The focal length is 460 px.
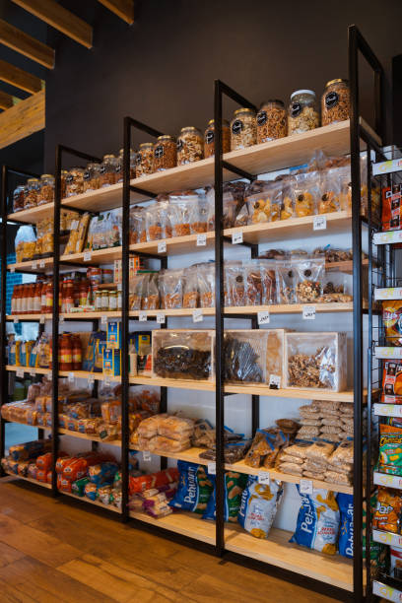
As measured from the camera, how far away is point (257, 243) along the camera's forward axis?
9.23ft

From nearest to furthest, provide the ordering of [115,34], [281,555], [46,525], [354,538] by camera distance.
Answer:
[354,538] < [281,555] < [46,525] < [115,34]

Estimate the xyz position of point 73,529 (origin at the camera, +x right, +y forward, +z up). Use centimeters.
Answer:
(-79, 283, -141)

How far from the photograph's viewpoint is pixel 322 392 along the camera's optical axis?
2154mm

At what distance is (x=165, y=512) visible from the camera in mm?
2771

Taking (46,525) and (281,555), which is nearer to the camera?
(281,555)

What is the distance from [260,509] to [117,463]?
1.30 m

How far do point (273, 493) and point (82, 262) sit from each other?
222 centimetres

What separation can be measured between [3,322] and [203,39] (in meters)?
2.72

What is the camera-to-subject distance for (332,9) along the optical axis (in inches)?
100

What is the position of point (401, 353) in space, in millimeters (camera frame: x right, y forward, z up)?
(847, 1928, -218)

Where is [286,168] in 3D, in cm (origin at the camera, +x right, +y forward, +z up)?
(51, 272, 79)

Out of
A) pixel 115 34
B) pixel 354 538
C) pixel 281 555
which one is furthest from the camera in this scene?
pixel 115 34

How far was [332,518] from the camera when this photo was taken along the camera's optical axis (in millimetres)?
2314

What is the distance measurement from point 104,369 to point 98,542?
1.05m

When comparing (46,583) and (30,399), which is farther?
(30,399)

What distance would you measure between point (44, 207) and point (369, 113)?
8.22 feet

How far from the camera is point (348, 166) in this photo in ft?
7.25

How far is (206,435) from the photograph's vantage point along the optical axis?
2.82 metres

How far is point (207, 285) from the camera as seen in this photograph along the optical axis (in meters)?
2.71

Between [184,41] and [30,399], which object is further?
[30,399]

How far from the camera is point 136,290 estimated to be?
9.95ft

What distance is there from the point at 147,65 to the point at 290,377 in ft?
8.73
